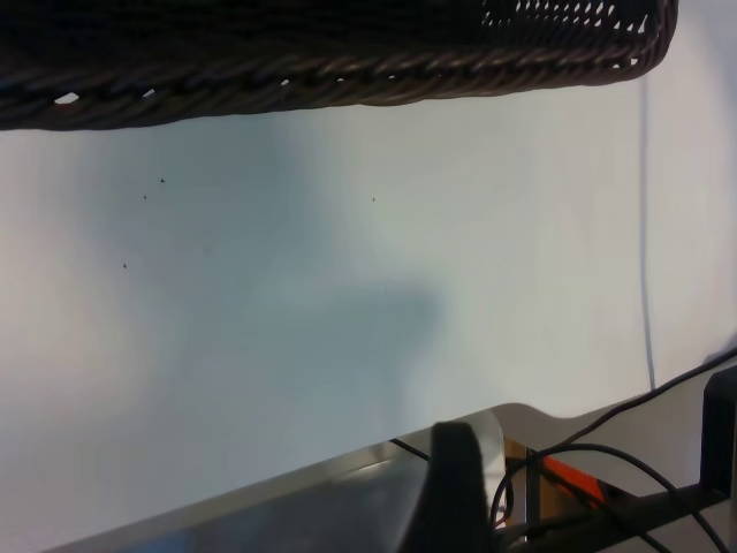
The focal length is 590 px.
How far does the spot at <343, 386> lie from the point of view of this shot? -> Around 35 centimeters
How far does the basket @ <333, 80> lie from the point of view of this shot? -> Around 21 centimeters
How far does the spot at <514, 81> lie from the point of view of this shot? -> Around 24 centimeters
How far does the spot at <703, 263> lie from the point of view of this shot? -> Around 49 centimeters
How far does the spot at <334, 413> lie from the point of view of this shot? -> Around 35 centimeters
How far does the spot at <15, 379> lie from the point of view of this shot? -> Around 27 centimeters
